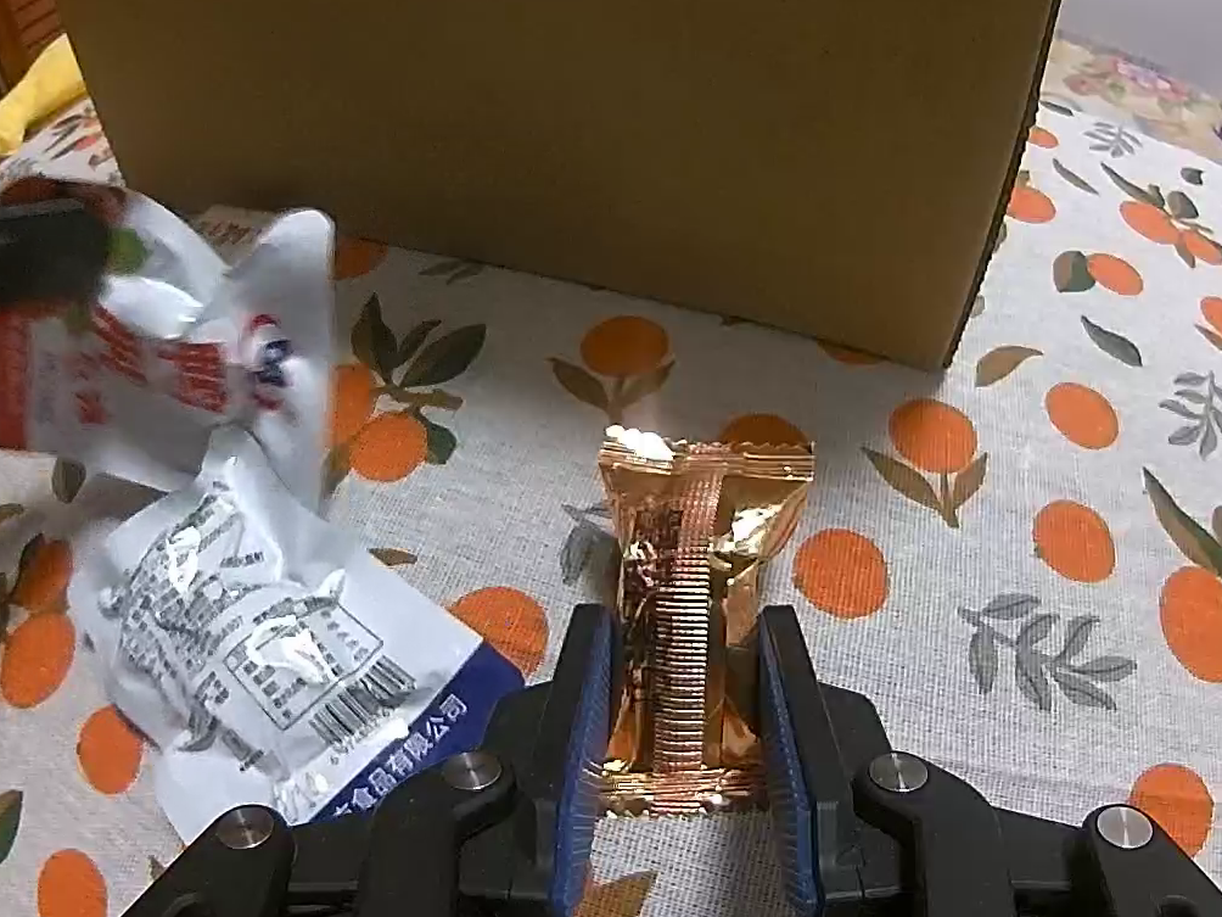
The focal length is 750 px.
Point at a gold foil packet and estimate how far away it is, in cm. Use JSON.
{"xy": [702, 514], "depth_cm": 11.7}
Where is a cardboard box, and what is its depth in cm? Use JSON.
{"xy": [702, 46], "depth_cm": 12.8}
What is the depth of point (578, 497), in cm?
14.9
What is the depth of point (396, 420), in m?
0.163
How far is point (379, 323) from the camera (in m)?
0.184
